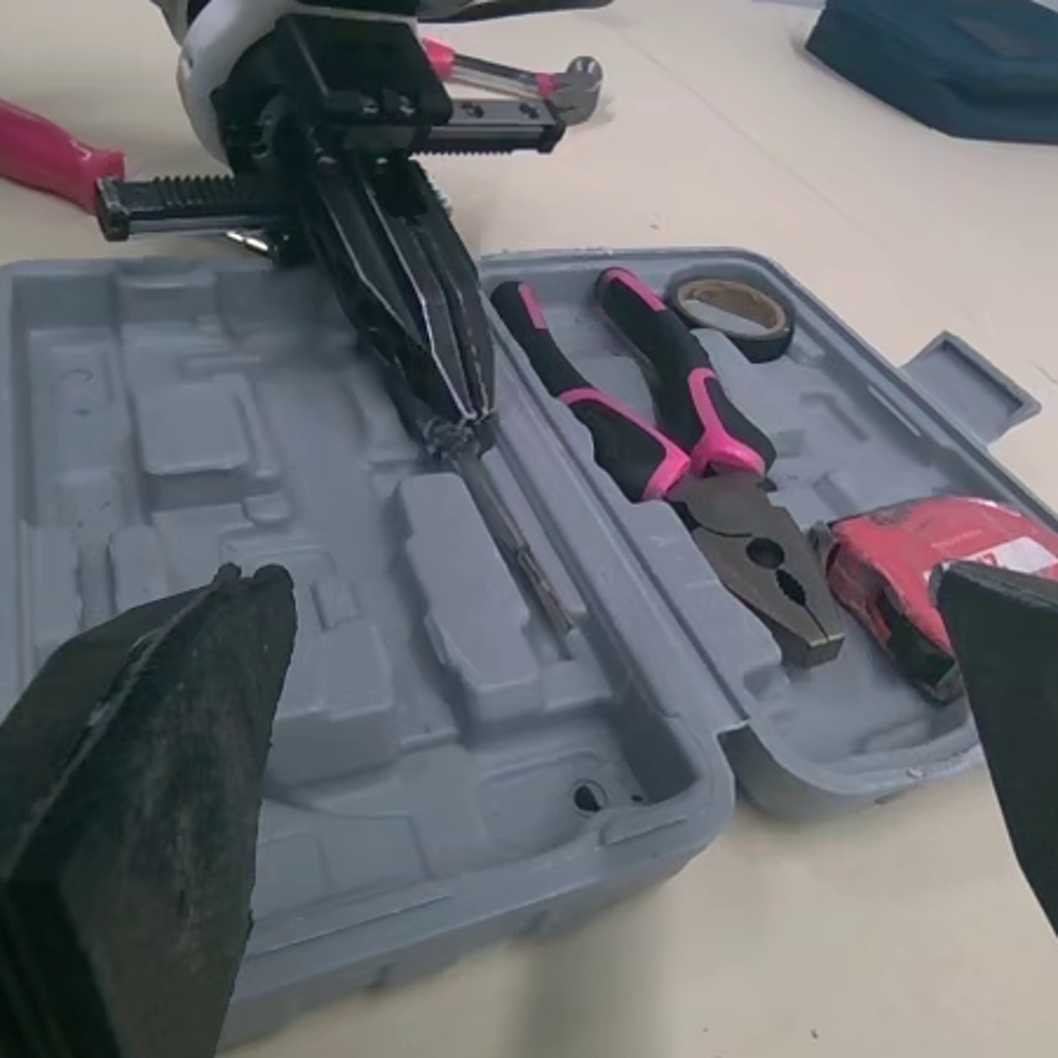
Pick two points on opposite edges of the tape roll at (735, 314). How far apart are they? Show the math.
Actual size: about 4.2 cm
Endpoints: (679, 282), (787, 344)
Apparent size = sqrt((787 - 679)^2 + (344 - 282)^2) = 125 px
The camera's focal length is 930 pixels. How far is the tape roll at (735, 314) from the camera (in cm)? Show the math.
Distance = focal length * actual size / apparent size = 930 * 4.2 / 125 = 31.2 cm
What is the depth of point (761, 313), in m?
0.307
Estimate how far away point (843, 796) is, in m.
0.164
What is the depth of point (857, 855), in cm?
17.5
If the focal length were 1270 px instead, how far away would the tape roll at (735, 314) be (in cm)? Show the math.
Distance = focal length * actual size / apparent size = 1270 * 4.2 / 125 = 42.7 cm
